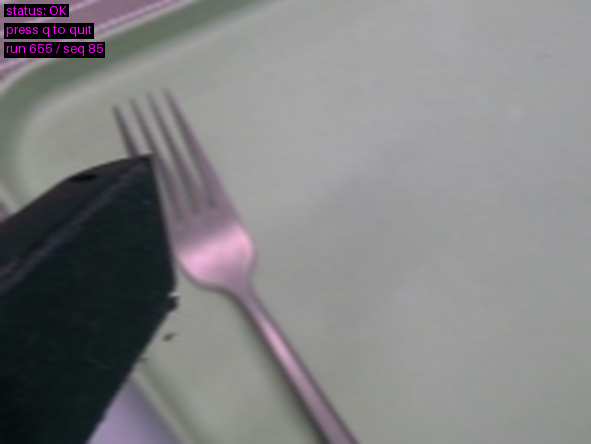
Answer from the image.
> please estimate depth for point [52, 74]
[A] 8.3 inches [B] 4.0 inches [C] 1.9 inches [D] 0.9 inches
A
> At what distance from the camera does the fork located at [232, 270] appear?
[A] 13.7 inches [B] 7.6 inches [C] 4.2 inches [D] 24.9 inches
B
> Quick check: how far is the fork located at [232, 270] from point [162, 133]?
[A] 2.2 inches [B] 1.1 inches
A
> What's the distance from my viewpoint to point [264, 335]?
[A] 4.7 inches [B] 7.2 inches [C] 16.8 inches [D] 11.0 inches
B
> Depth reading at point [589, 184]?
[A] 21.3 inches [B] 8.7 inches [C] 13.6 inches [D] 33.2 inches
B
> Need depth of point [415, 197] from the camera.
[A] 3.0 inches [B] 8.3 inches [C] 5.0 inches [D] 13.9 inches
B
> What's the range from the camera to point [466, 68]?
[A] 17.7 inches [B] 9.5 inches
B
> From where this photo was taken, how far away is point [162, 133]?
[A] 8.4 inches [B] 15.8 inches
A
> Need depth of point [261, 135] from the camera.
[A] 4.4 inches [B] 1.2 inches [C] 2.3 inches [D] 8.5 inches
D
